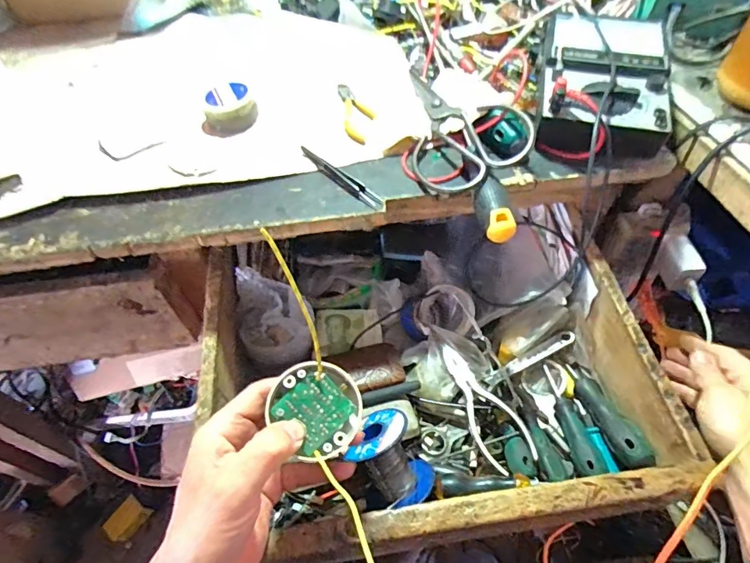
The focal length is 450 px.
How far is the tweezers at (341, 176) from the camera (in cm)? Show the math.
Edge pixels: (302, 151), (383, 206)
True size across the view ~ 8.8 cm
Size in pixels = sqrt((383 - 302)**2 + (206 - 151)**2) = 98 px
Distance from the camera = focal length * true size / size in pixels = 450 * 8.8 / 98 = 40.4 cm
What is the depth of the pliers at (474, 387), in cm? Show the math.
Edge pixels: (444, 345), (537, 460)
True size across the view ~ 14.4 cm
Size in pixels = sqrt((537 - 444)**2 + (460 - 345)**2) = 148 px
Distance from the camera = focal length * true size / size in pixels = 450 * 14.4 / 148 = 43.8 cm
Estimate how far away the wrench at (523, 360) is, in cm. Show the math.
Edge pixels: (485, 384), (574, 333)
True size across the view ~ 10.8 cm
Size in pixels = sqrt((574 - 485)**2 + (384 - 333)**2) = 103 px
Distance from the camera = focal length * true size / size in pixels = 450 * 10.8 / 103 = 47.2 cm
